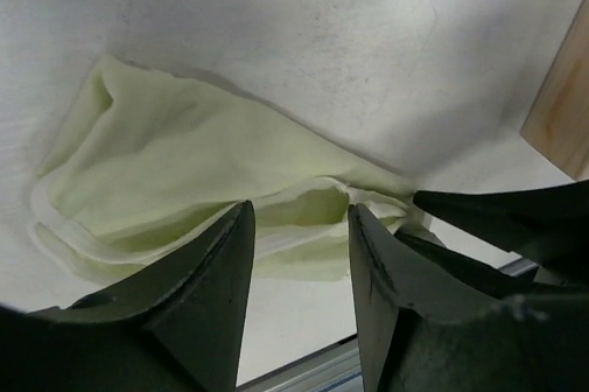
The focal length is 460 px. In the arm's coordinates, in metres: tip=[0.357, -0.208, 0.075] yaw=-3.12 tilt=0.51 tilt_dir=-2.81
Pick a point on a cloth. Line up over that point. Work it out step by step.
Cloth: at (155, 152)
Where the gripper would land: (242, 116)
Offset right in the image ≈ -0.036 m
Offset up in the image ≈ -0.004 m
Image right, in the arm's axes = (cos(yaw), sin(yaw)) = (cos(-3.12), sin(-3.12)) = (-1.000, -0.022)
Image up, in the arm's axes = (-sin(yaw), cos(yaw)) = (0.022, -1.000)
Move = offset right · image right + offset up · image up = -0.036 · (-1.000, -0.022) + (-0.004) · (0.022, -1.000) = (0.036, 0.005) m
New position = tip + move = (0.357, -0.208) + (0.036, 0.005) = (0.393, -0.203) m
Length of the move = √(0.036² + 0.005²) = 0.036 m
Lined up to begin with (within 0.02 m)? 0.036 ≥ 0.02, so no
